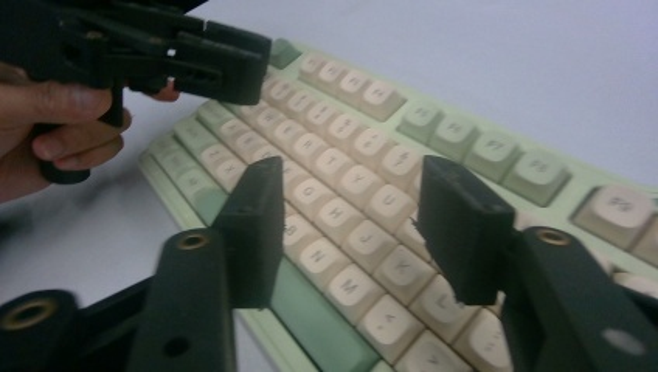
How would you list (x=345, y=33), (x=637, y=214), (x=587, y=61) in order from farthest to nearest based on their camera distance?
1. (x=345, y=33)
2. (x=587, y=61)
3. (x=637, y=214)

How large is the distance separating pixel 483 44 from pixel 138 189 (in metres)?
0.259

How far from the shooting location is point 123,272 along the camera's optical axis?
19.1cm

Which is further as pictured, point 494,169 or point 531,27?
point 531,27

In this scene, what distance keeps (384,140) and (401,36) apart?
0.474 feet

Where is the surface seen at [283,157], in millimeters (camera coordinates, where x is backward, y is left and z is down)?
(-179, 24, -16)

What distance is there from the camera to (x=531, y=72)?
8.17 inches

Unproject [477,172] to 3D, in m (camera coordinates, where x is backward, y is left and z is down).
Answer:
(-0.146, -0.065, -0.006)

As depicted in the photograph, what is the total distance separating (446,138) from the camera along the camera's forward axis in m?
0.152

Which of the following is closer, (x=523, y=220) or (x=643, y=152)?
(x=523, y=220)

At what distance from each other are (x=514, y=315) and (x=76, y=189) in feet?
0.919

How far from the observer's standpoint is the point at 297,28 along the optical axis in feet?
1.017

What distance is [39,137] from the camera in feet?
0.557

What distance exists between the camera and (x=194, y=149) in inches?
7.75

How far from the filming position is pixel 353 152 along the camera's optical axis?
16.7 centimetres

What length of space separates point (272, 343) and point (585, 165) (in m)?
0.143

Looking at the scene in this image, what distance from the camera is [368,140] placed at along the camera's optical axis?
0.537 ft

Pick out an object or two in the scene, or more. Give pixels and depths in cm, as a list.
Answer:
- keyboard (467, 148): 14.9 cm
